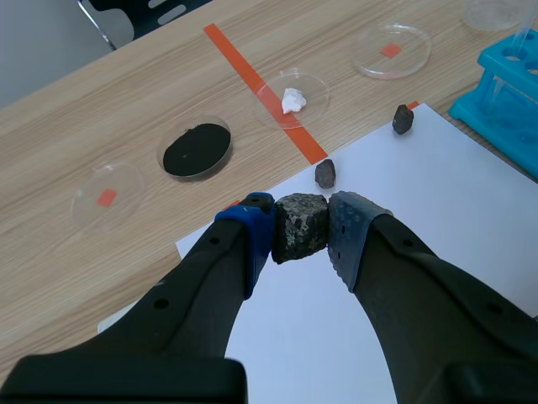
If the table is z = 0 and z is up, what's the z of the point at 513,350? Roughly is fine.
20 centimeters
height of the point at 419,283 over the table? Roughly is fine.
18 centimeters
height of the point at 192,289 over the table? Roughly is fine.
20 centimeters
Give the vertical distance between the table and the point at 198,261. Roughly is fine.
19 centimeters
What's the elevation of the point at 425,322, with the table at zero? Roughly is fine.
18 centimeters
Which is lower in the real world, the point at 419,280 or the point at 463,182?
the point at 463,182
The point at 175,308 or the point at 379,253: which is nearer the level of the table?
the point at 379,253
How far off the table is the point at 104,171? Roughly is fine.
0 centimeters
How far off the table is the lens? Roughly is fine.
27 centimeters
